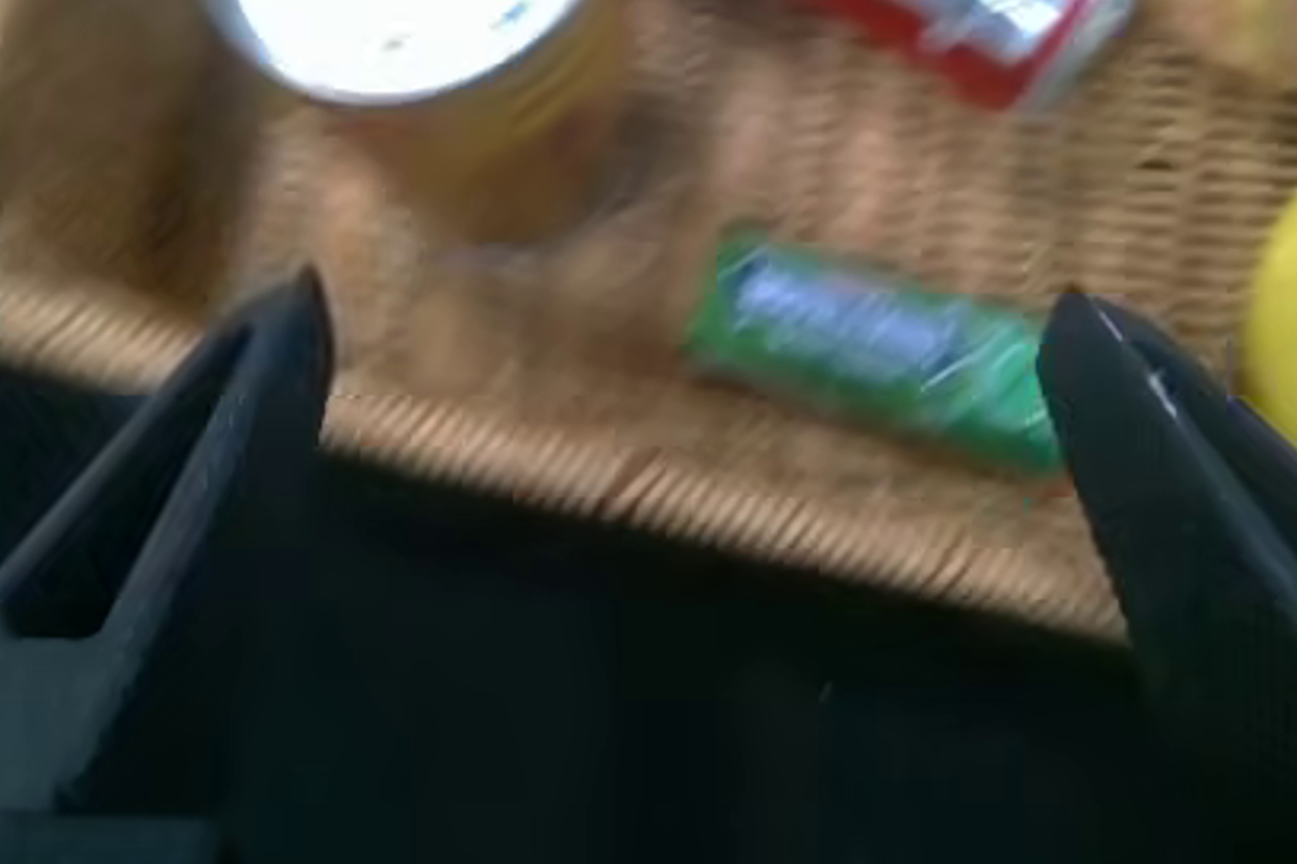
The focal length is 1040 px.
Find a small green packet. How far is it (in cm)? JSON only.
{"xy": [874, 342], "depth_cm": 21.4}
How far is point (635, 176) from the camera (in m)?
0.242
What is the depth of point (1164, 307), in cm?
23.8
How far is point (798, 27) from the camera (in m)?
0.246
